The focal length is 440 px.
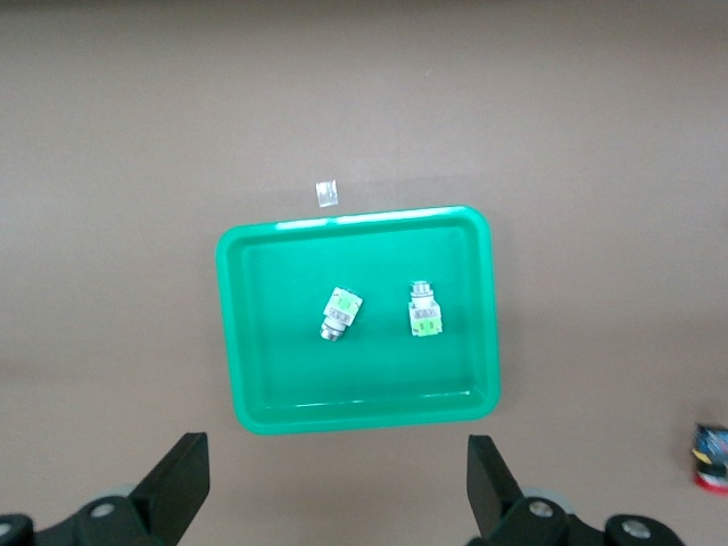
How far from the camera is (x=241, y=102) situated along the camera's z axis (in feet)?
1.767

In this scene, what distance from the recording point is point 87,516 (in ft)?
0.333

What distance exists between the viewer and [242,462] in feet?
1.976

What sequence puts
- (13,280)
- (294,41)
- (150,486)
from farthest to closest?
(13,280) > (294,41) > (150,486)

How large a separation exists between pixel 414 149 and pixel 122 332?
0.450 meters

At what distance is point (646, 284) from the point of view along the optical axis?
21.55 inches

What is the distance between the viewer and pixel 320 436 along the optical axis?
0.592 metres

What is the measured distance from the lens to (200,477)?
0.471ft

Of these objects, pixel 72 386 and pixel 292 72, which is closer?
pixel 292 72

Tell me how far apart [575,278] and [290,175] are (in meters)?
0.378

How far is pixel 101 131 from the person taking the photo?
550mm

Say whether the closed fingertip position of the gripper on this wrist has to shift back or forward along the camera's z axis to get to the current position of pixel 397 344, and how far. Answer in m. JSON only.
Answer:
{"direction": "forward", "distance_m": 0.410}

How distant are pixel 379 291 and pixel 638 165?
351 millimetres

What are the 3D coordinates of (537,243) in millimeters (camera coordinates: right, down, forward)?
(211, -42, 547)

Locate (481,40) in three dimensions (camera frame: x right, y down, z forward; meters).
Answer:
(0.135, -0.282, 0.519)

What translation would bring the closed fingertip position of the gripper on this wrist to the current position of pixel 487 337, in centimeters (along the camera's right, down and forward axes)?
(15.9, 1.1, 38.1)

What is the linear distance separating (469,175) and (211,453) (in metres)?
0.503

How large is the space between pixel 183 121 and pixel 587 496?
718mm

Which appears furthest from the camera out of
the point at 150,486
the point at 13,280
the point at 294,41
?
the point at 13,280

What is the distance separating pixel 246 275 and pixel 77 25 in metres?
0.365

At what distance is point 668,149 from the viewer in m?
0.525

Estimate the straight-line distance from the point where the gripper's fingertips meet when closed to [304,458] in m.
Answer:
0.477

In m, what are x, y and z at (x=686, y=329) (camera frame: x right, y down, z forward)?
(0.403, 0.065, 0.553)

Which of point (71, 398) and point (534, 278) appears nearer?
point (534, 278)

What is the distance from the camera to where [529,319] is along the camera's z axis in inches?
22.06

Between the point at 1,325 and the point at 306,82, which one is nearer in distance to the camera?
the point at 306,82

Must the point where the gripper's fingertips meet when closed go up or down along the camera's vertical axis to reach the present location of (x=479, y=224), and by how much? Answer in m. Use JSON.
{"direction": "up", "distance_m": 0.126}
